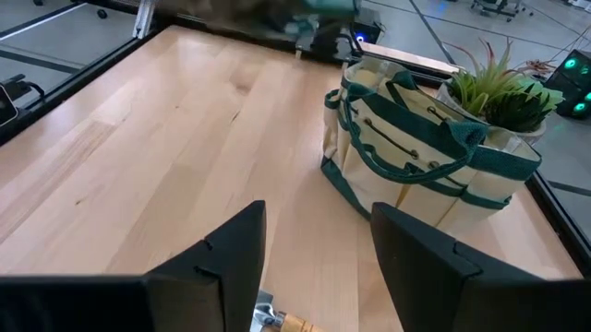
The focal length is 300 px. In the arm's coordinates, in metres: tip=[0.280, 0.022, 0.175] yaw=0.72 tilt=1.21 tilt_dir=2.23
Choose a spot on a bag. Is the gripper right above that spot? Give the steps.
Bag: at (416, 158)
Spot straight below the gripper: below the picture
Gap right in the picture ≈ 0.115 m
Gap up in the picture ≈ 0.141 m
Picture right, in the arm's axes = (cos(yaw), sin(yaw)) = (cos(0.72), sin(0.72)) = (0.752, 0.659)
Picture up, in the arm's axes = (-sin(yaw), cos(yaw)) = (-0.659, 0.752)
Move = gap right × picture right + gap up × picture up = 0.115 × (0.752, 0.659) + 0.141 × (-0.659, 0.752) = (-0.006, 0.182) m
Goal = tip + move = (0.280, 0.022) + (-0.006, 0.182) = (0.274, 0.204) m
Length of the move = √((-0.006)² + 0.182²) = 0.182 m
Lined up (within 0.02 m)? 0.182 ≥ 0.02, so no
